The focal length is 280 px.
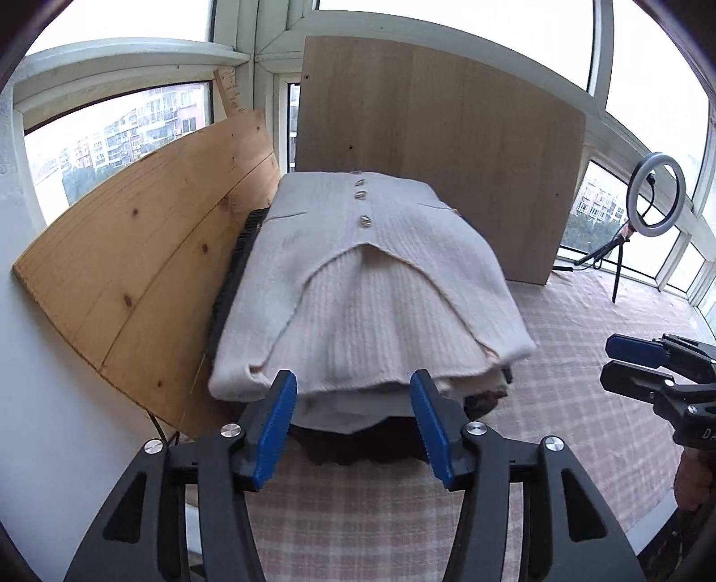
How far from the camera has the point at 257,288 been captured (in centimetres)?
17.9

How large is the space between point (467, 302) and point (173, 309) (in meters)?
0.241

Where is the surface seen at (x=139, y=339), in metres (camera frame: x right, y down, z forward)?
(-0.164, 0.028, 0.163)

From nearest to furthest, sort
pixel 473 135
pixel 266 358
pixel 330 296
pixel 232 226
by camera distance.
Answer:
pixel 266 358 < pixel 330 296 < pixel 232 226 < pixel 473 135

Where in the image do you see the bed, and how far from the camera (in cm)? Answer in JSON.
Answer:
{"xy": [582, 358], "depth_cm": 35.3}

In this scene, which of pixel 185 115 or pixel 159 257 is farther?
pixel 185 115

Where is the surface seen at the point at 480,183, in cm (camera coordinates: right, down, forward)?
(22.5, -21.0, 41.5)

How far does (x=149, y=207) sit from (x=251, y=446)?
226 mm

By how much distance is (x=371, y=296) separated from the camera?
7.30 inches

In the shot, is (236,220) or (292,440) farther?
(236,220)

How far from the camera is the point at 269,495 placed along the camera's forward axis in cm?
21.5

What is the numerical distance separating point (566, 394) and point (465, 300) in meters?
0.308

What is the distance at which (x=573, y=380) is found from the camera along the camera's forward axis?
1.059 ft

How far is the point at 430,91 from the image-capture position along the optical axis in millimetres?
335

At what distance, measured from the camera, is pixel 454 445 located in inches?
2.68

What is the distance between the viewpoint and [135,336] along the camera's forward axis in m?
0.160

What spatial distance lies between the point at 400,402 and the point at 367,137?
1.295 feet

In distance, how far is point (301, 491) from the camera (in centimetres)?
22.2
